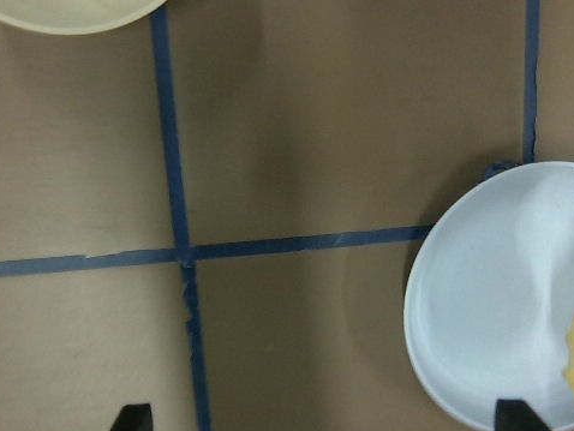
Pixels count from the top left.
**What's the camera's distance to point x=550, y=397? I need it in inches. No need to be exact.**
17

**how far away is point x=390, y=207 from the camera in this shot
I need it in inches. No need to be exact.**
16

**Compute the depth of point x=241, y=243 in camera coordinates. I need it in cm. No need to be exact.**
41

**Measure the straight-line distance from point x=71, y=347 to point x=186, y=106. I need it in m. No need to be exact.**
0.20

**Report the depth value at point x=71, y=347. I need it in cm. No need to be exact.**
41

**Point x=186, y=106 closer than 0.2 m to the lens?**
No

